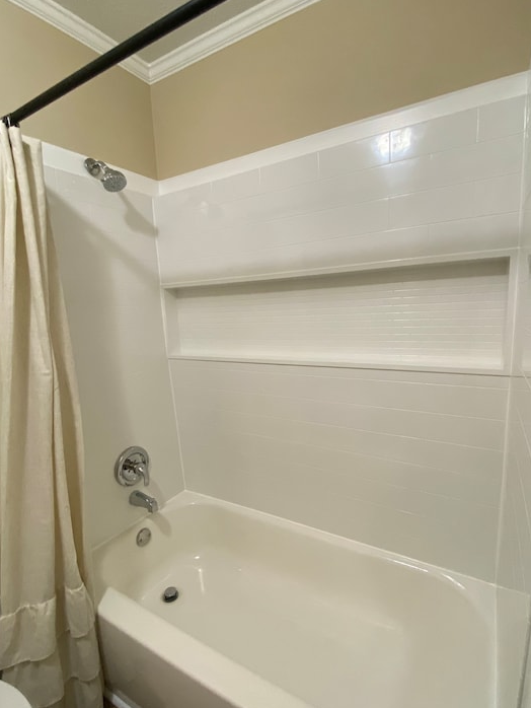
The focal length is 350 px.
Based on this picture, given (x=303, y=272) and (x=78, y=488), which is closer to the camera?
(x=78, y=488)

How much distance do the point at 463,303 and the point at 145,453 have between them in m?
1.47

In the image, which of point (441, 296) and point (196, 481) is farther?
point (196, 481)

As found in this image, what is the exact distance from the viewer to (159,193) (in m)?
1.72

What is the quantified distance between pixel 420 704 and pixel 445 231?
1.44m

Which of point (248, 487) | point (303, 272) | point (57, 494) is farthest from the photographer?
point (248, 487)

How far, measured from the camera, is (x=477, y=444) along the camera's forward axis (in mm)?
1120

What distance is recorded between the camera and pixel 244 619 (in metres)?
1.42

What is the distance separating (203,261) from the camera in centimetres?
159

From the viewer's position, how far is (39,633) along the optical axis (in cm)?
104

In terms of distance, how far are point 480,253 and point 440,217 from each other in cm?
17

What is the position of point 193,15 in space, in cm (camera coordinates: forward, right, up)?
(67, -13, 62)

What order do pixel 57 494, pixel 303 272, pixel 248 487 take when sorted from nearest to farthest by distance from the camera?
1. pixel 57 494
2. pixel 303 272
3. pixel 248 487

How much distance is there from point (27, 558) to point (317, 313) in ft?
4.16

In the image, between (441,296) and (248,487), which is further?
(248,487)

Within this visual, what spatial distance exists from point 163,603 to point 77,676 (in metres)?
0.43

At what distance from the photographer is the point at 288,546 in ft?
5.05

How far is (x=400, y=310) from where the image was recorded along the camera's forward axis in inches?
49.5

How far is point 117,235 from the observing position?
1553 millimetres

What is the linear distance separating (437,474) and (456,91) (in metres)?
1.22

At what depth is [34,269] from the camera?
99cm

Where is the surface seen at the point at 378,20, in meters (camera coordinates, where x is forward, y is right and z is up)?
(1.17, 0.37, 1.08)

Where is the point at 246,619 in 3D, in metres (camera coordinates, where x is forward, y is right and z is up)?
(1.42, -0.08, -1.11)
